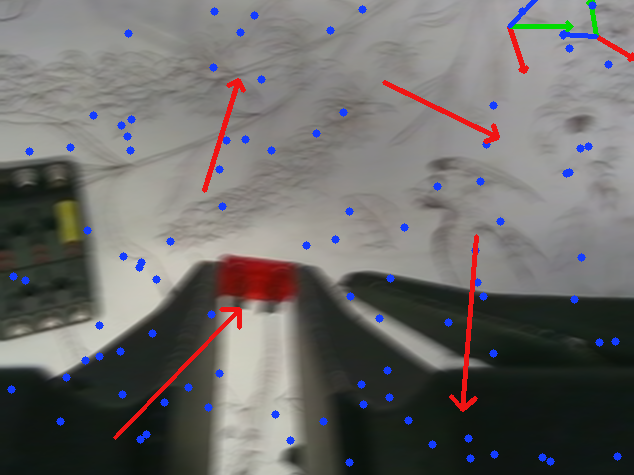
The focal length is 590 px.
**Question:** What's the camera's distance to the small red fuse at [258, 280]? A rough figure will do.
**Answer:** 15 centimetres

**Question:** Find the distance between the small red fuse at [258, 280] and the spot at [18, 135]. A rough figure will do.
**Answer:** 20 centimetres

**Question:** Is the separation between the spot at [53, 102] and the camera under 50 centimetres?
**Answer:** yep

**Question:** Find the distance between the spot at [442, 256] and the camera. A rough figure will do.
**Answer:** 43 centimetres

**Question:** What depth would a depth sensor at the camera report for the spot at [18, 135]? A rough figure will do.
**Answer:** 28 centimetres

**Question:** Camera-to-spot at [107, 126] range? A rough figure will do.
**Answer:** 30 centimetres

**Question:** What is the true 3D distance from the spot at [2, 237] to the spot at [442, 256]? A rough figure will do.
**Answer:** 29 centimetres

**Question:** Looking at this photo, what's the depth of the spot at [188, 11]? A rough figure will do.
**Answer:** 31 centimetres

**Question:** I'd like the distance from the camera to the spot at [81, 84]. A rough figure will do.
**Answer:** 29 centimetres

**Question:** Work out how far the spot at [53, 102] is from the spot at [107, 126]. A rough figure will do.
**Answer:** 3 centimetres

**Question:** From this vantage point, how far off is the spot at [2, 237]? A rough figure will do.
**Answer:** 26 centimetres

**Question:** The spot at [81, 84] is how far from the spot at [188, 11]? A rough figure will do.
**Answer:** 7 centimetres

